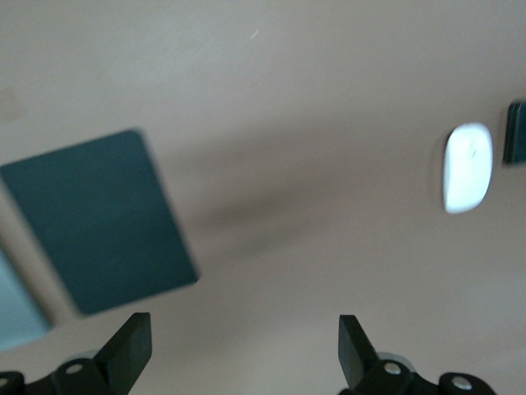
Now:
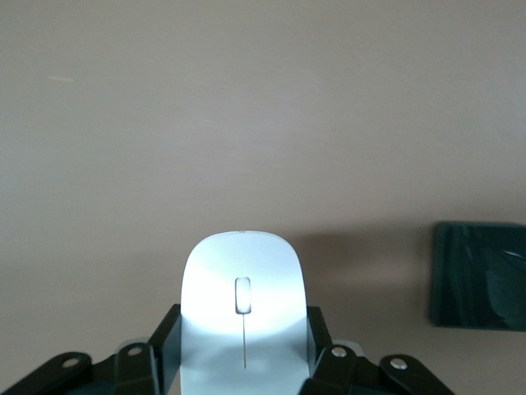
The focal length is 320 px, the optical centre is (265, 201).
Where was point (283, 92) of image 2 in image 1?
[419, 23]
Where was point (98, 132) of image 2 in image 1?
[286, 73]
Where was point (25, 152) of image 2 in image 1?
[228, 100]
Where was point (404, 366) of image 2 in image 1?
on the gripper
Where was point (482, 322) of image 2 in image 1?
out of view
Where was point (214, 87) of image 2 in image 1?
[371, 25]
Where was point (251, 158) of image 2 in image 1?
[398, 76]
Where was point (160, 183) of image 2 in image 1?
[337, 106]
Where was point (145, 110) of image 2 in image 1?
[321, 51]
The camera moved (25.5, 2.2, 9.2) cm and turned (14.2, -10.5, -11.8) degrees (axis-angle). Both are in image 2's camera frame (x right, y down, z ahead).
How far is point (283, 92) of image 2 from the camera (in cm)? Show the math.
In image 1: (419, 23)
Lens distortion: small
Without the rotation = (419, 23) rotated by (-14.2, 10.5, 11.8) degrees = (507, 142)
Parallax in x = 507 - 283 = 224 px
Pixels from centre = 507 - 265 = 242 px
Depth = (focal length * move right - pixels from centre * move ahead) / parallax = (320 * 25.5 - 242 * 9.2) / 224 = (8160 - 2226.4) / 224 = 5933.6 / 224 = 26.5 cm
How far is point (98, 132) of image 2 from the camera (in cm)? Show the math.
In image 1: (286, 73)
Lens distortion: small
Without the rotation = (286, 73) rotated by (-14.2, 10.5, 11.8) degrees = (360, 168)
Parallax in x = 360 - 98 = 262 px
Pixels from centre = 360 - 265 = 95 px
Depth = (focal length * move right - pixels from centre * move ahead) / parallax = (320 * 25.5 - 95 * 9.2) / 262 = (8160 - 874) / 262 = 7286 / 262 = 27.8 cm
